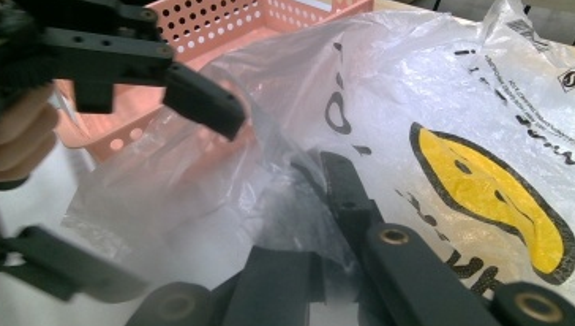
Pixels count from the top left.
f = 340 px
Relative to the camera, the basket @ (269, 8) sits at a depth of 0.463 m.
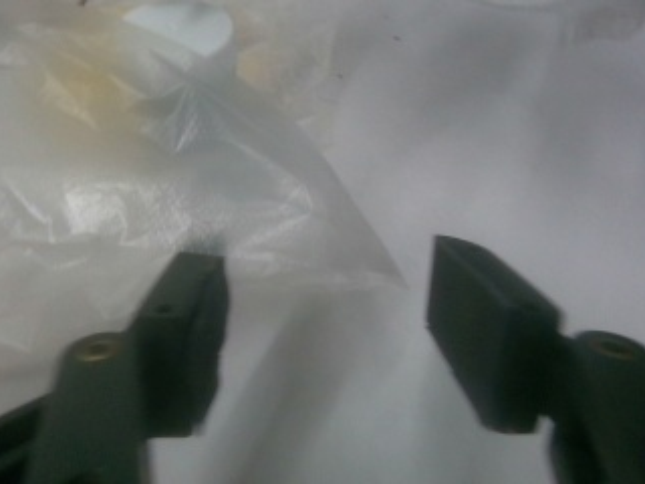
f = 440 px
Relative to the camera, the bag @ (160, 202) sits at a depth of 0.168 m.
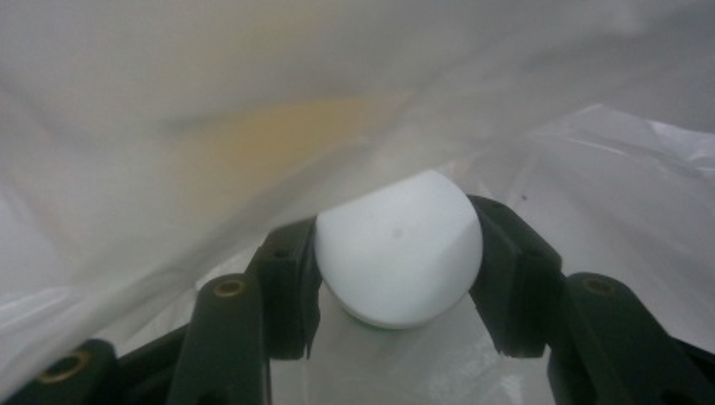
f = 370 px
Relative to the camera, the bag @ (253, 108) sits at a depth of 0.181 m.
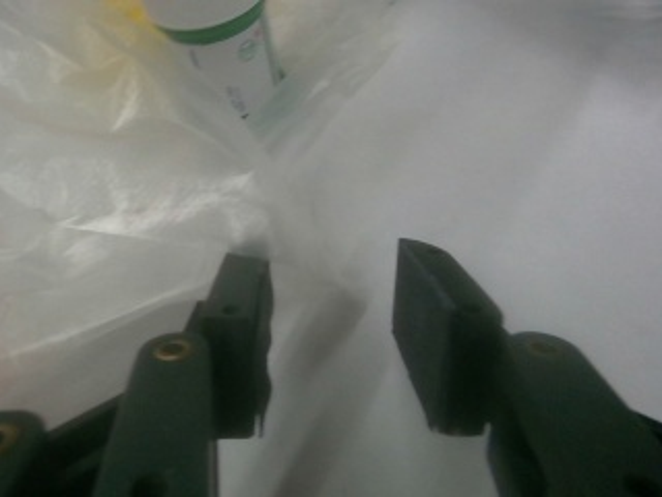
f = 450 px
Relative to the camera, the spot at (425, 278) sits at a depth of 0.086 m.
